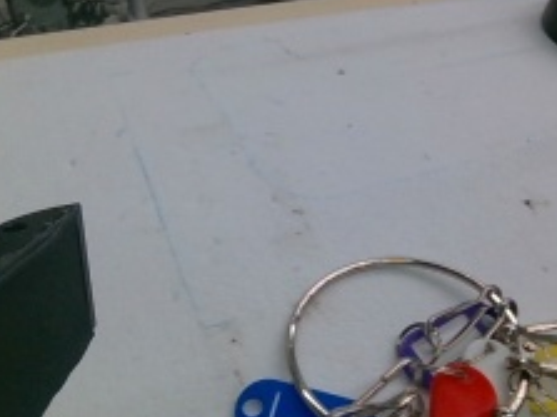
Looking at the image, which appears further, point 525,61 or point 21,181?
point 525,61

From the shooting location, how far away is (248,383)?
0.634 ft

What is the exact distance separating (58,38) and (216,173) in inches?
8.67

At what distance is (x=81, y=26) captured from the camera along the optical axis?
174.4 cm

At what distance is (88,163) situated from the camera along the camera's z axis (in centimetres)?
28.8

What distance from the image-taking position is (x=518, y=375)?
0.592ft

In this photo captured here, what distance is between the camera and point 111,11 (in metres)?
1.87

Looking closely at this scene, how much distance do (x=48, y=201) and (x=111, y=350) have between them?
0.321ft

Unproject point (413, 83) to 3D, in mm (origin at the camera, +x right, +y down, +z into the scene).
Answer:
(90, -83, 357)

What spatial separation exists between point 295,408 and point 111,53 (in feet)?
0.96

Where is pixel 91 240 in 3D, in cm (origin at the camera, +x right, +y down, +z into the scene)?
(-8.4, 1.5, 24.6)

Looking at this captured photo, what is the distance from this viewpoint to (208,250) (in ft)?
0.79

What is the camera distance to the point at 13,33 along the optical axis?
1.55m

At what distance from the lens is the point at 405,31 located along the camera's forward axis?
16.54 inches

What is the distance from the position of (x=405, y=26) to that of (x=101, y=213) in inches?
11.49

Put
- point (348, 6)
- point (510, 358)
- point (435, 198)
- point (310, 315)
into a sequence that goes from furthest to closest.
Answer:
point (348, 6)
point (435, 198)
point (310, 315)
point (510, 358)

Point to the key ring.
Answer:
[455, 395]

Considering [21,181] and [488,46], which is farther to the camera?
[488,46]
